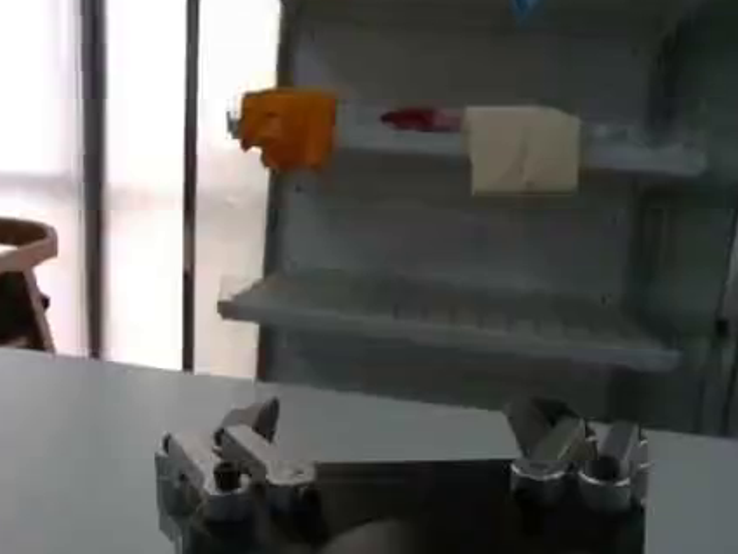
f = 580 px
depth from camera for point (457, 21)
139.0 centimetres
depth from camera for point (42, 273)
198.8 centimetres
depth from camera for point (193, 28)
102.0 centimetres
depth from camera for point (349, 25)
145.0 centimetres
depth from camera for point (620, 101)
137.0 centimetres
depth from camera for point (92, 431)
48.7 centimetres
